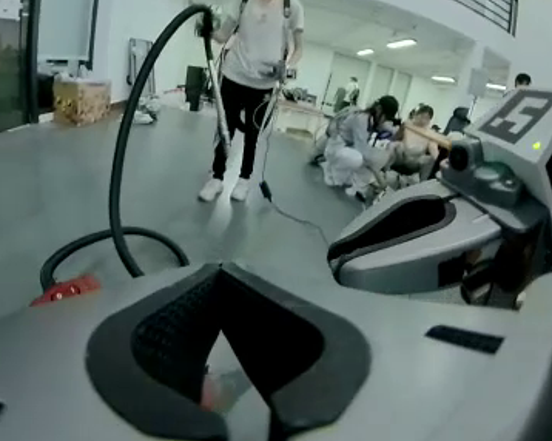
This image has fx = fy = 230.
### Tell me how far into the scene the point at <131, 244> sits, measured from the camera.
around 97.5 cm

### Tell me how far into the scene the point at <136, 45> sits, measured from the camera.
around 220.3 cm

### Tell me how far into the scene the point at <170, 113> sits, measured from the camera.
around 304.6 cm

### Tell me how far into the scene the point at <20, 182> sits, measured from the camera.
around 91.5 cm

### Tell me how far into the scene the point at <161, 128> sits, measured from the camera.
around 238.7 cm

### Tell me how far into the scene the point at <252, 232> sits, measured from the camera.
around 140.2 cm

